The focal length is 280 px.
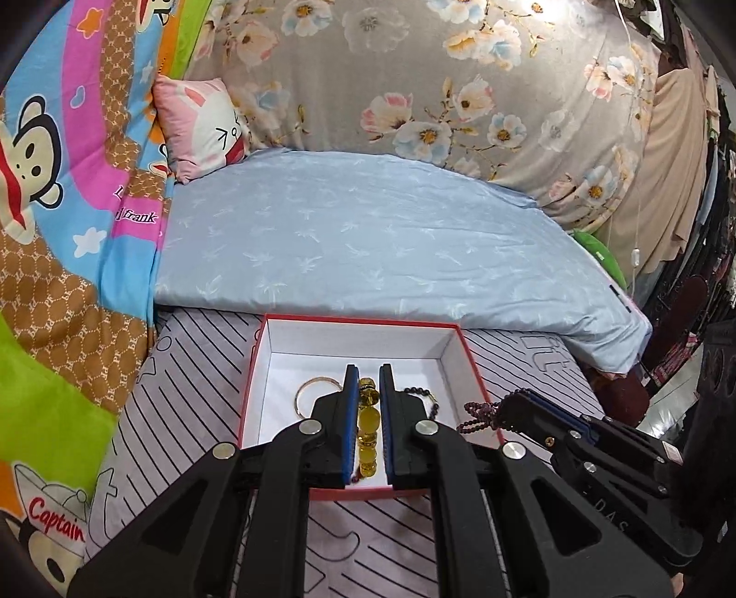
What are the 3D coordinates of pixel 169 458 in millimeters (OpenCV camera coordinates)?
(-196, 157, 194)

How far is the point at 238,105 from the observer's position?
77.2cm

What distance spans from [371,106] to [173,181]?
2.287 ft

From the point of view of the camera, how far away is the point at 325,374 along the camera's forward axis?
321 mm

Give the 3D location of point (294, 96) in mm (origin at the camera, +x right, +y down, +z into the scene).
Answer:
(-257, -706, 782)

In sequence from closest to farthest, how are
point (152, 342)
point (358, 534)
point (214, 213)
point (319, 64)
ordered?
point (358, 534)
point (152, 342)
point (214, 213)
point (319, 64)

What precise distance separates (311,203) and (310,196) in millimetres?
47

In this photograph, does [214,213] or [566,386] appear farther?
[214,213]

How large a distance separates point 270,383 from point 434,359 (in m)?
0.212

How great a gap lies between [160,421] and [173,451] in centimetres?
3.9

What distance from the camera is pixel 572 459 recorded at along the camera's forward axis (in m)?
0.083

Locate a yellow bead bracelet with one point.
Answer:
(368, 422)

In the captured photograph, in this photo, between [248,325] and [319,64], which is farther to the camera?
[319,64]

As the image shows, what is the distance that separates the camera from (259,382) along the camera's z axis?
0.264 m

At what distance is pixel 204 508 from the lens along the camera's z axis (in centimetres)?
4.2

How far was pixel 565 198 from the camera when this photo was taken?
958 millimetres

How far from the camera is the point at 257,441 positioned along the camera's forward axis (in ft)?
0.771

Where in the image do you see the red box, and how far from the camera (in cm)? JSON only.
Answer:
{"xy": [453, 343], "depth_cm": 33.7}

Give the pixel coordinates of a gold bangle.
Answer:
(307, 389)

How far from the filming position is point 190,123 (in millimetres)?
554
